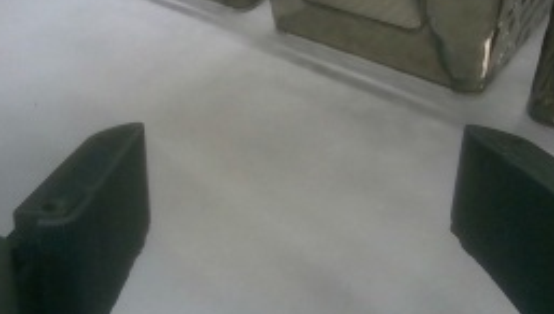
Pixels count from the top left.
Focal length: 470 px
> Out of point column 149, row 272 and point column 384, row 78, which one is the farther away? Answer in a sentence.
Point column 384, row 78 is further.
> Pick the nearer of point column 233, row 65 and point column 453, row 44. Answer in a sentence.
Point column 453, row 44 is closer to the camera.
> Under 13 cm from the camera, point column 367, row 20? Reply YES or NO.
NO.
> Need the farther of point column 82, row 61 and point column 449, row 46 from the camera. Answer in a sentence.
Point column 82, row 61 is farther.
